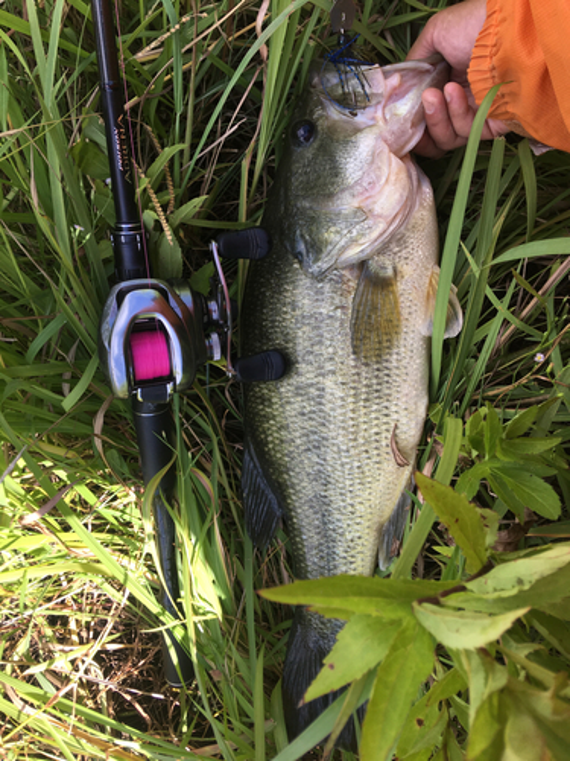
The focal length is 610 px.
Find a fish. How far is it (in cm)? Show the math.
Position in the image: (344, 341)
Endpoints: (301, 731), (374, 67)
Apparent span = √((374 - 301)² + (731 - 67)²) = 668 px
True span ≈ 51.8 cm
Distance = focal length × true span / apparent span = 610 × 51.8 / 668 = 47.3 cm
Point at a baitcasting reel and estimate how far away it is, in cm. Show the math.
Position in the image: (178, 329)
Endpoints: (107, 373), (269, 248)
Apparent span = √((269 - 107)² + (373 - 248)²) = 205 px
True span ≈ 13.8 cm
Distance = focal length × true span / apparent span = 610 × 13.8 / 205 = 41.1 cm
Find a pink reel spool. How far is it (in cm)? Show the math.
Position in the image: (149, 355)
Endpoints: (148, 331), (152, 379)
Apparent span = √((152 - 148)² + (379 - 331)²) = 48 px
True span ≈ 3.3 cm
Distance = focal length × true span / apparent span = 610 × 3.3 / 48 = 41.9 cm
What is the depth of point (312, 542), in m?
0.499
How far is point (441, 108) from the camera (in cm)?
45.1
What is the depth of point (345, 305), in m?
0.466
